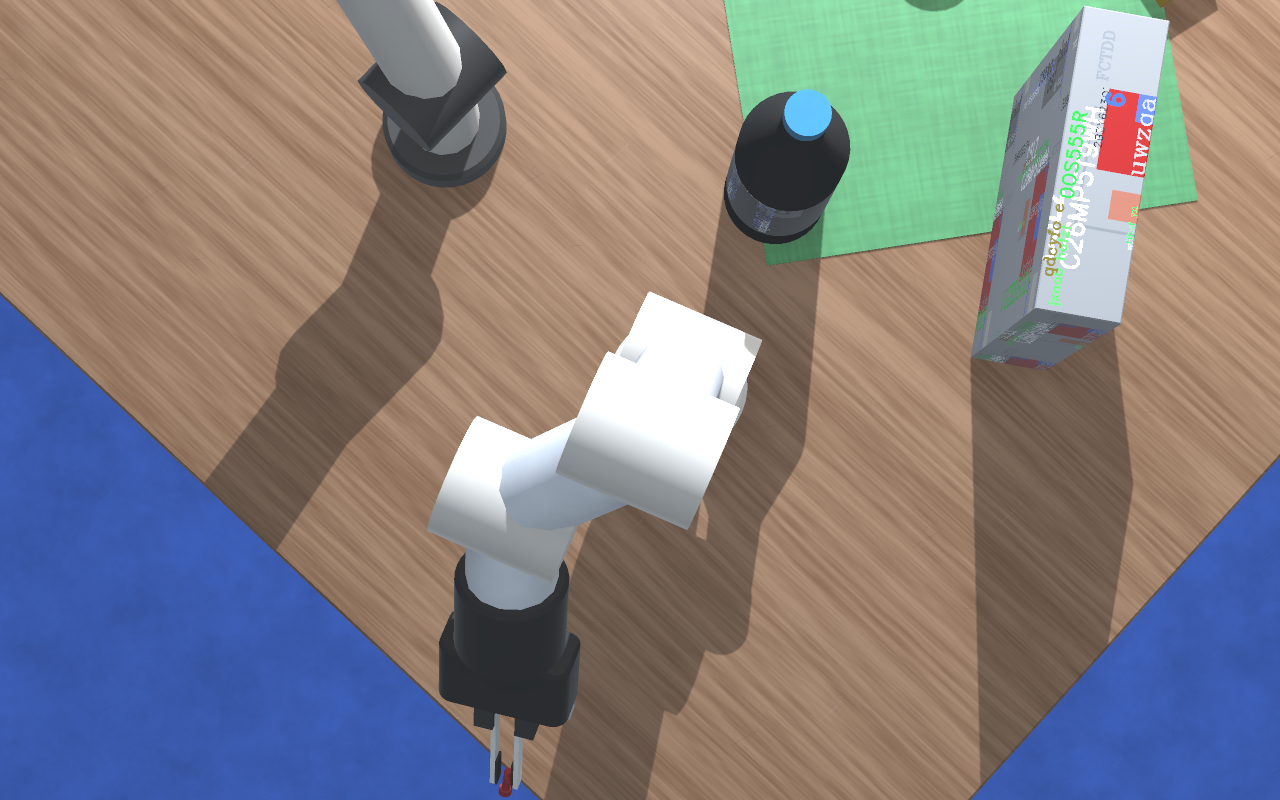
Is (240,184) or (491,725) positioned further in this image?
(240,184)

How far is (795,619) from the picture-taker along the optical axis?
6.458ft

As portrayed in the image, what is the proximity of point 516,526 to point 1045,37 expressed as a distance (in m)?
0.640

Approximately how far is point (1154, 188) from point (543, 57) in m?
0.466

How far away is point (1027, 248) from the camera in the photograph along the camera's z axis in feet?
5.858

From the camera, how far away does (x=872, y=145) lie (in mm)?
2001

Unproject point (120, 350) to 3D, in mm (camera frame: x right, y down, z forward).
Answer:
(-382, -36, 1977)

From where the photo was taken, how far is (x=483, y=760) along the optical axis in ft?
9.120

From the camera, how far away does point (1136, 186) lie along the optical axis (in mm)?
1712

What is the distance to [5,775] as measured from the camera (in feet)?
9.083

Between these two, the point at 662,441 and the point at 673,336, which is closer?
the point at 662,441

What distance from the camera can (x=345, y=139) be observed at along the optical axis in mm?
1995

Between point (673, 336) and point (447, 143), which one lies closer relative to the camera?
point (673, 336)

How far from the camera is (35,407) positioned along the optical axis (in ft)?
9.201

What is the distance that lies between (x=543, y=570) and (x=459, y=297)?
0.394 m

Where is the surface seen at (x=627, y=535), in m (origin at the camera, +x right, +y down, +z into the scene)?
(-0.009, 0.099, 1.972)

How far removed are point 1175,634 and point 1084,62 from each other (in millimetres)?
1212
